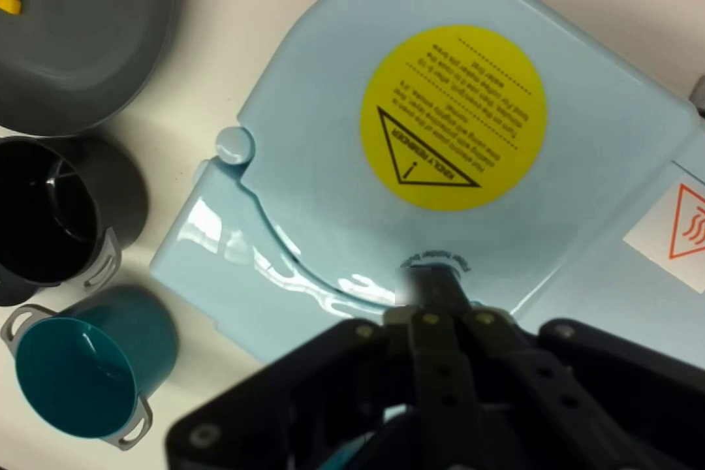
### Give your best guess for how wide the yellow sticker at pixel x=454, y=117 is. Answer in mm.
65 mm

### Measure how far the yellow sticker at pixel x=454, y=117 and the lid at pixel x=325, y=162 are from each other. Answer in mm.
50 mm

